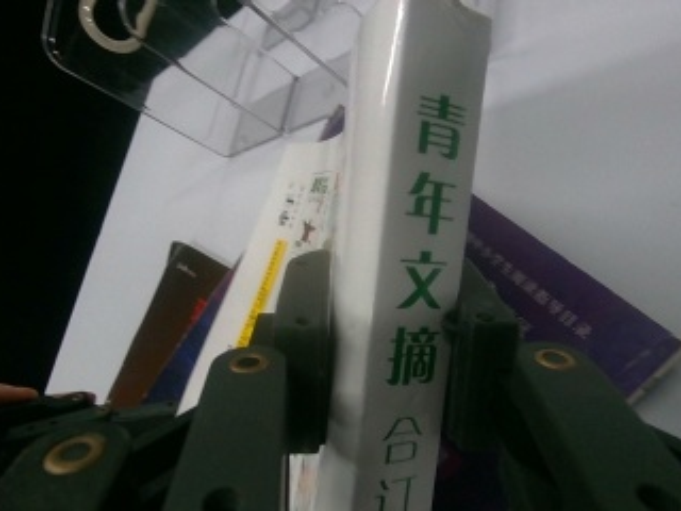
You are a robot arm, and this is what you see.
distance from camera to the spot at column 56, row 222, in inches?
Maybe 47.4 in.
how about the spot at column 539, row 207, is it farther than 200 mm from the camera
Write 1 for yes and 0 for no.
0
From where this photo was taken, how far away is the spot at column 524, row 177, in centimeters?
Roughly 18.1 cm from the viewpoint.
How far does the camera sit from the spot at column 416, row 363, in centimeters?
Close to 8.1 cm.
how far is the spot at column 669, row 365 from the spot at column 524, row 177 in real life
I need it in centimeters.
Roughly 8.3 cm in a straight line.
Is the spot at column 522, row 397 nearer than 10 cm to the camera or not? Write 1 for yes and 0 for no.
1
